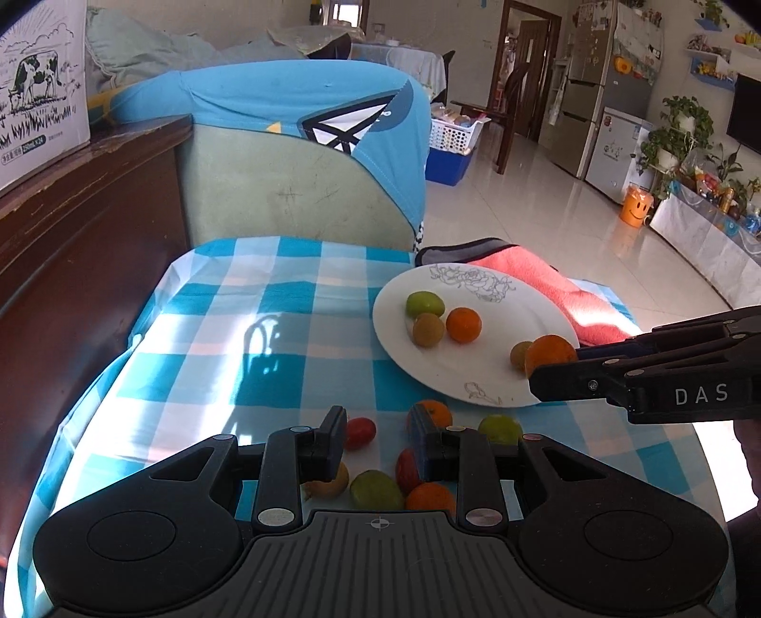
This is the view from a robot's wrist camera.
**Question:** Which direction, right or left, would a camera pan that heads toward the pink towel at (595,320)?
A: right
B: left
**Answer:** A: right

**Question:** Does the part of the pink towel at (595,320) lie within pixel columns 0 to width / 2?
A: yes
B: no
**Answer:** B: no

